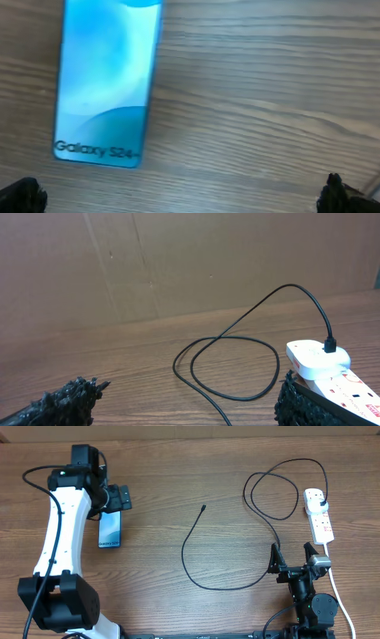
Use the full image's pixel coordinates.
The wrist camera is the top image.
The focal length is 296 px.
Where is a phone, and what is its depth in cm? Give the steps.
Position in the image: (108, 68)
Edge pixels: (60, 64), (153, 72)
Span in pixels = √((153 − 60)² + (72 − 64)²) = 93 px
Physical span ≈ 7.5 cm
Depth = focal length × physical span ÷ span in pixels = 296 × 7.5 ÷ 93 = 23.9 cm
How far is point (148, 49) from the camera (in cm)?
23.8
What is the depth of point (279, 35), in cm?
25.4
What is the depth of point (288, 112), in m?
0.27
